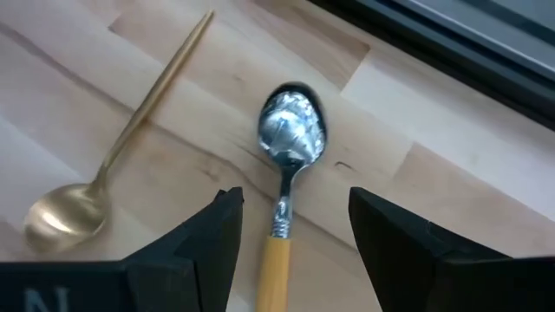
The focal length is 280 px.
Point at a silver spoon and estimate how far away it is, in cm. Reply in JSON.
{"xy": [291, 126], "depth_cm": 16.3}
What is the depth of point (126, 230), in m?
0.162
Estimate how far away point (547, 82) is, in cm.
16.3
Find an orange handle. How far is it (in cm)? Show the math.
Pixel: (274, 271)
Edge pixels: (260, 274), (288, 275)
Apparent size = √((288 - 260)² + (275 - 274)²) = 28 px
Physical size ≈ 1.5 cm
Depth = focal length · physical size / apparent size = 280 · 1.5 / 28 = 15.0 cm
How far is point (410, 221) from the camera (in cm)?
7.7
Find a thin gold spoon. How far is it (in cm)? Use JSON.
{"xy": [66, 217], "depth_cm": 15.1}
